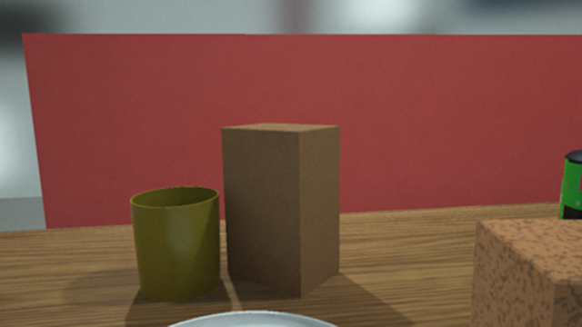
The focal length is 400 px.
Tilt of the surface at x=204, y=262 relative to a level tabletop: 88 degrees
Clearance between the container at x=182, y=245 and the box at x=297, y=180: 0.6cm
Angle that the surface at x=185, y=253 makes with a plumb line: 2 degrees
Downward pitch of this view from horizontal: 10 degrees
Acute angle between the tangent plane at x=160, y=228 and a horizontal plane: 89 degrees
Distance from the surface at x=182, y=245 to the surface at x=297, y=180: 11.3cm
